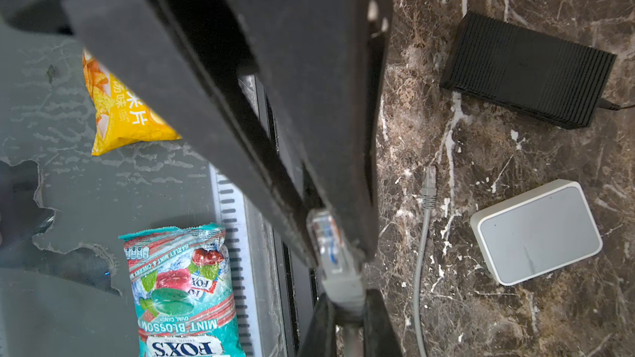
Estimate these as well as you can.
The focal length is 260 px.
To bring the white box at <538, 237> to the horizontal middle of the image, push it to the left.
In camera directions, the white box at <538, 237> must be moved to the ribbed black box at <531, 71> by 0.014 meters to the left, 0.150 meters up and 0.008 meters back.
